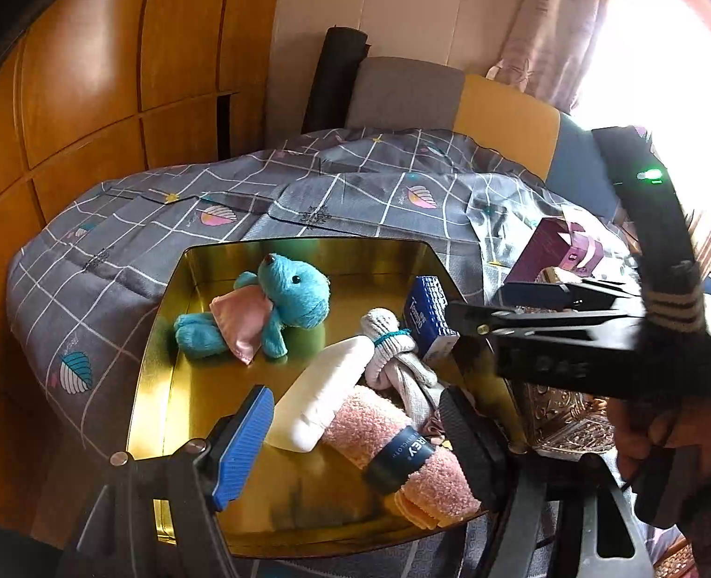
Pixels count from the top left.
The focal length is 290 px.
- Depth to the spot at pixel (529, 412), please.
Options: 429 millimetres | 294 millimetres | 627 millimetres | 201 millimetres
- 201 millimetres
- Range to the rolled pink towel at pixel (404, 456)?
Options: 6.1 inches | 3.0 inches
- 6.1 inches
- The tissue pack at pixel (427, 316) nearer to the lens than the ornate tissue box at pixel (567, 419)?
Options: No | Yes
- No
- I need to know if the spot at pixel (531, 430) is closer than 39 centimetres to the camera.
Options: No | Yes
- Yes
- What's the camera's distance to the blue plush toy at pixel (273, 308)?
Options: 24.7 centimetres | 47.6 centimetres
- 24.7 centimetres
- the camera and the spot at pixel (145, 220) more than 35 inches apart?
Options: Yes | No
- No
